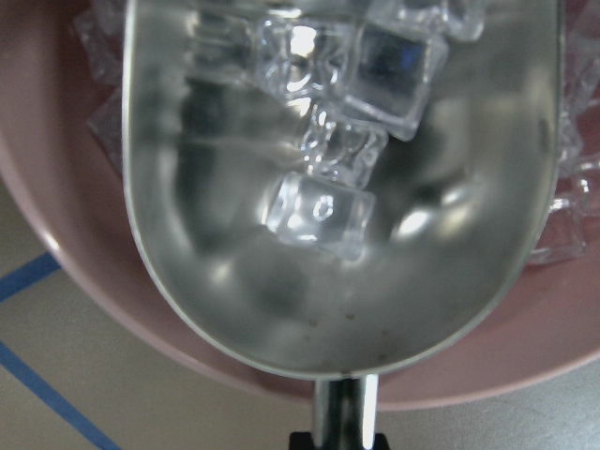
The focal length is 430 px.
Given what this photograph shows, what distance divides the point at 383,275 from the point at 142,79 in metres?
0.081

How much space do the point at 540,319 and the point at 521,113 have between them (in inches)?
2.75

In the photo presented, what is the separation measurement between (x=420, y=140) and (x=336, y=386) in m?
0.070

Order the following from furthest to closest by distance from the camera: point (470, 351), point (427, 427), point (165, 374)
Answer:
point (427, 427)
point (165, 374)
point (470, 351)

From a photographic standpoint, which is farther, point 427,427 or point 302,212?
point 427,427

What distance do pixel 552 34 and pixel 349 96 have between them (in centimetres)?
5.3

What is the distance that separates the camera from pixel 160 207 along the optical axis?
0.111 metres

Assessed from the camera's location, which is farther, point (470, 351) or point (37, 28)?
point (470, 351)

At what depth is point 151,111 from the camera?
0.107 metres

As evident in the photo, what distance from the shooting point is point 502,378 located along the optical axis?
13.3 centimetres

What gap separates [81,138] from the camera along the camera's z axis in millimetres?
129

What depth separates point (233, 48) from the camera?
11.0 cm

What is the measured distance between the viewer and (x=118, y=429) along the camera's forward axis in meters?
0.245

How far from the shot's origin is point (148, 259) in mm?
108

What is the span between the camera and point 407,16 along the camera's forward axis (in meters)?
0.109

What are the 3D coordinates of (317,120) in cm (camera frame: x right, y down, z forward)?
(0.4, -2.8, 11.8)

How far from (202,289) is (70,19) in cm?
8.3

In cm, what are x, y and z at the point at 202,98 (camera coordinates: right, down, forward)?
(-2.6, -3.3, 11.3)

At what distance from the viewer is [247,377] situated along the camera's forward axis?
5.02 inches

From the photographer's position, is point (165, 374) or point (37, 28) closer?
point (37, 28)

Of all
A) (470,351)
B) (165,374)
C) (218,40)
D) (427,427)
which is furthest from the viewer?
(427,427)

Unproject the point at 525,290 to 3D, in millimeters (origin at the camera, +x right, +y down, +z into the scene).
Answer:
(78, 23, 151)

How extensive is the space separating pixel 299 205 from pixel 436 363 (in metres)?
0.068
